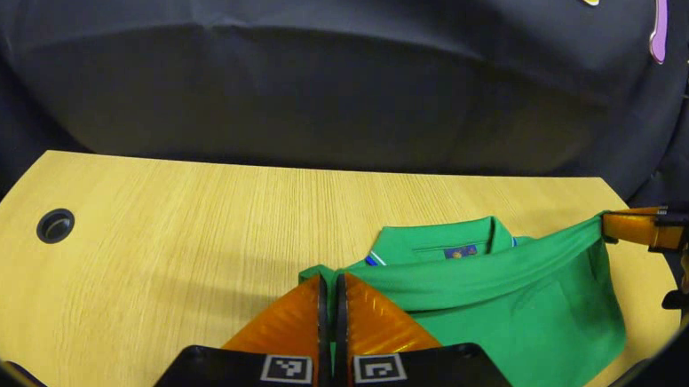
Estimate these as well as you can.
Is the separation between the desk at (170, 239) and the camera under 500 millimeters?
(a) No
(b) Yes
(b) Yes
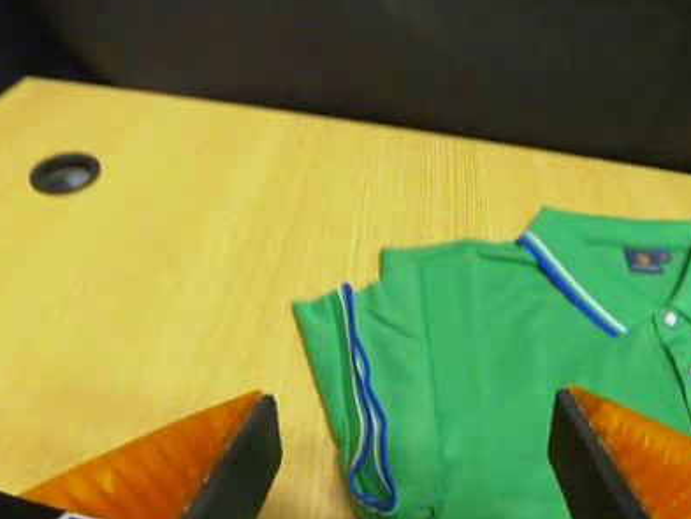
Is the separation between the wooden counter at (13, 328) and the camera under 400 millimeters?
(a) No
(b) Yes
(b) Yes
